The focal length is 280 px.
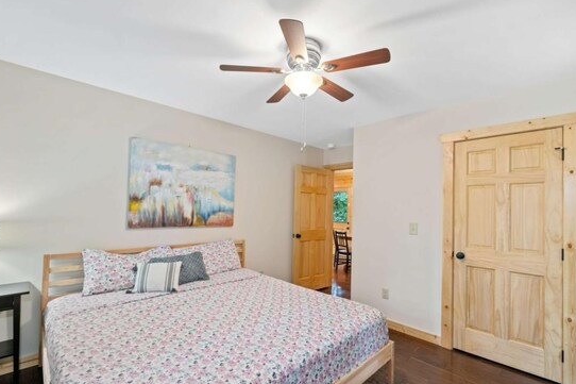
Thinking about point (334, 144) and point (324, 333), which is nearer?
point (324, 333)

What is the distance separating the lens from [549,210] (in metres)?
2.26

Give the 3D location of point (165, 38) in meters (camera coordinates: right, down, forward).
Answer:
(-0.81, -1.00, 1.90)

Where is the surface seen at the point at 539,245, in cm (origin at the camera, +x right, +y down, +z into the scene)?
(210, 45, 231)

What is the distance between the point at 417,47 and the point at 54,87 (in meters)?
2.94

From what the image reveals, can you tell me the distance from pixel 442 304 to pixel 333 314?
1459mm

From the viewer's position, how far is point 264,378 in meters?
1.30

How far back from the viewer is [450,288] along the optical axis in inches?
108

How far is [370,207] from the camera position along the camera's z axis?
3.47 meters

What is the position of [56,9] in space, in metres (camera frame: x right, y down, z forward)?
(-1.32, -1.04, 1.66)

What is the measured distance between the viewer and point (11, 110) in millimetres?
2294

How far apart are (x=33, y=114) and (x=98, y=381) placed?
7.52 ft

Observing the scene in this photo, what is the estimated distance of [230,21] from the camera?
171 cm

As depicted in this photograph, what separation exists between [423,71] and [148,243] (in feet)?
9.91

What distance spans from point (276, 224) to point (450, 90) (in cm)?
270

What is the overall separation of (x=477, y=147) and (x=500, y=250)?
973mm

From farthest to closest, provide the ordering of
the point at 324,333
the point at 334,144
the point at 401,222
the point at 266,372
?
the point at 334,144 > the point at 401,222 > the point at 324,333 > the point at 266,372

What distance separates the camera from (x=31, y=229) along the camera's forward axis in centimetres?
233

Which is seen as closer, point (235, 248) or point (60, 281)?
point (60, 281)

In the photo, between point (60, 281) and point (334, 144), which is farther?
point (334, 144)

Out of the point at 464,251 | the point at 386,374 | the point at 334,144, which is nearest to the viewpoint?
the point at 386,374

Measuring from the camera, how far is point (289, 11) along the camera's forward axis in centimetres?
160

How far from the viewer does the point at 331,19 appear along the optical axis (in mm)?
1668
